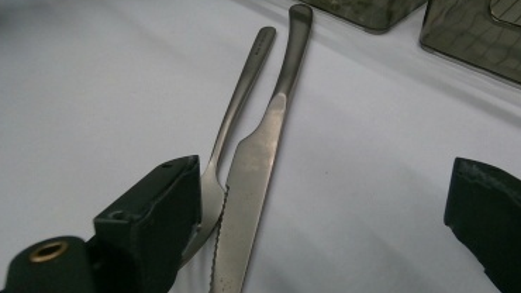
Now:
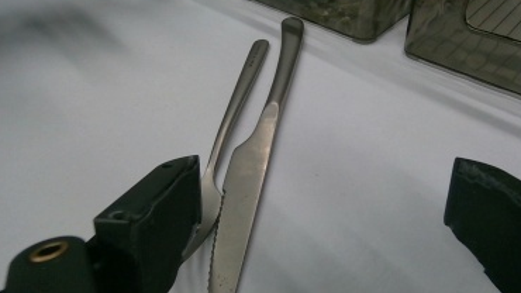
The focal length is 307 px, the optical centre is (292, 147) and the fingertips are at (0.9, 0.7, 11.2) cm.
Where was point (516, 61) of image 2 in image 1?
out of view
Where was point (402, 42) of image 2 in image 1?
[416, 34]
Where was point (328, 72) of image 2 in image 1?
[339, 63]
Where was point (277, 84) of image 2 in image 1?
[285, 74]
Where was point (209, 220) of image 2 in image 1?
[211, 219]
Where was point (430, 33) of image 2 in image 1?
[447, 23]
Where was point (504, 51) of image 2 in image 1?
out of view
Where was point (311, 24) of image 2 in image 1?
[321, 12]
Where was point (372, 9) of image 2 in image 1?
out of view
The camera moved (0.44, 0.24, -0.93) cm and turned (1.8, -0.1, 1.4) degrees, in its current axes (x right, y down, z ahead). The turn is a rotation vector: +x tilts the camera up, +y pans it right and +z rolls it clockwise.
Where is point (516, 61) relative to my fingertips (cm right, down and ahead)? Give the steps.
In image 1: out of view, so can't triangulate
Depth by eye ≈ 16.3 cm
Right of the camera ≈ 12.0 cm
Down from the camera ≈ -4.7 cm
From the fingertips = (right, down, depth) - fingertips = (12.0, -4.7, 16.3) - (0.9, 0.7, 11.2) = (11.1, -5.4, 5.1) cm
Would closing now pinch that exact spot? no
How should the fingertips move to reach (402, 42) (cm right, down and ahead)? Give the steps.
In image 1: (416, 34)
Lens distortion: small
Corrected for the turn = (416, 34) rotated by (-1.8, 0.1, -1.4) degrees = (413, 42)
Disparity in x = 413 - 402 = 11 px
Pixels from centre = 413 - 292 = 121 px
Depth = (focal length · move right - pixels from centre · move ahead) / disparity = (307 · 0.44 - 121 · (-0.93)) / 11 = (135.08 - (-112.53)) / 11 = 247.61 / 11 = 22.5 cm
Right of the camera = (x - centre x) · depth / focal length = (402 - 292) · 22.5 / 307 = 8.1 cm
Down from the camera = (y - centre y) · depth / focal length = (42 - 147) · 22.5 / 307 = -7.7 cm
From the fingertips = (right, down, depth) - fingertips = (8.1, -7.7, 22.5) - (0.9, 0.7, 11.2) = (7.2, -8.4, 11.3) cm
Would closing now pinch that exact spot? no
